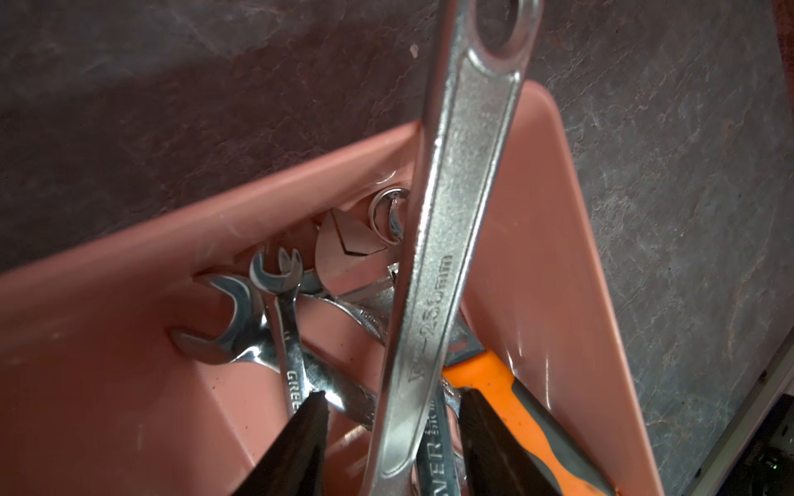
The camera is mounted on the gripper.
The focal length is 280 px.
If the jaws kept going straight ahead, would they pass within 3 centimetres of the salmon-pink storage box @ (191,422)?
no

If the jaws kept going straight ahead, would they pass within 4.2 centimetres of the slim wrench @ (475,81)?
no

What is the depth value of the slim wrench @ (475,81)?
6.5 centimetres

Compute the distance along the gripper's forward axis from the finger tips to the salmon-pink storage box.
0.7 centimetres

